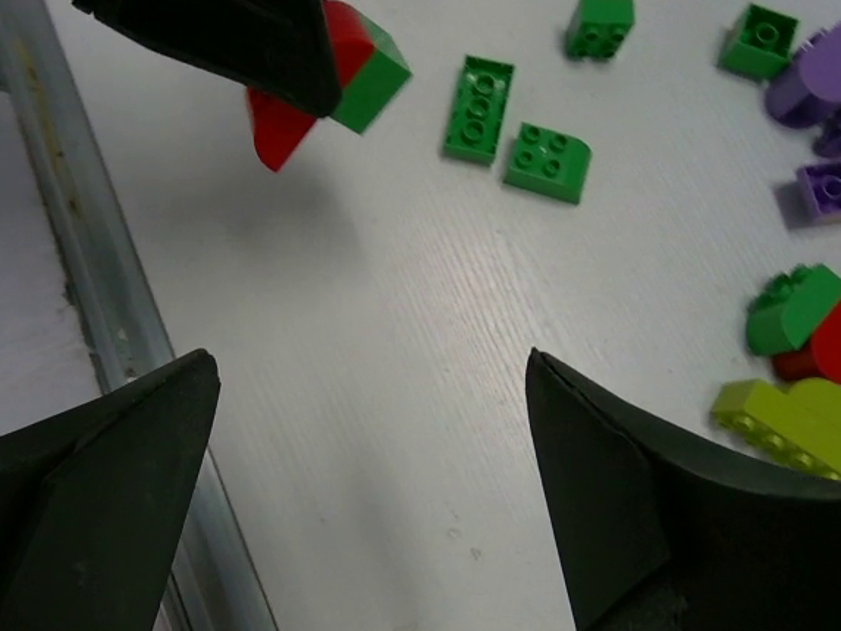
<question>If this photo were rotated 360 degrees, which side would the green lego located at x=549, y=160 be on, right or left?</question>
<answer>right</answer>
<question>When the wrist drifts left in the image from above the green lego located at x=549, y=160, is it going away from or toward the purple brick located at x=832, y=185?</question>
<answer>away from</answer>
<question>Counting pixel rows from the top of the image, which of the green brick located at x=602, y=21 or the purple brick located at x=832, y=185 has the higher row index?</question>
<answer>the purple brick</answer>
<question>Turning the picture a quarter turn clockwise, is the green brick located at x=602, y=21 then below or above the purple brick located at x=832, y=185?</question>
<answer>above</answer>
